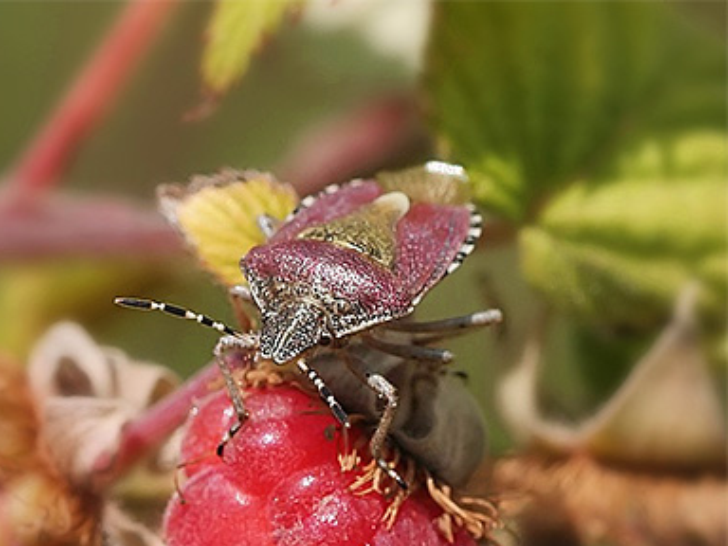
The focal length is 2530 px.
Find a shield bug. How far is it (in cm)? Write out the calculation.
Position in the image: (351, 279)
Endpoints: (218, 363), (473, 207)
Size in the image = sqrt((473 - 218)**2 + (363 - 207)**2) = 299 px
Real size ~ 1.1 cm
Distance = focal length * real size / size in the image = 2530 * 1.1 / 299 = 9.3 cm
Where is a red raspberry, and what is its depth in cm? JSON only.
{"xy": [309, 545], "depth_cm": 9.3}
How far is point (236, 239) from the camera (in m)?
0.099
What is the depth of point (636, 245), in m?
0.115
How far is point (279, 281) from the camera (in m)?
0.096
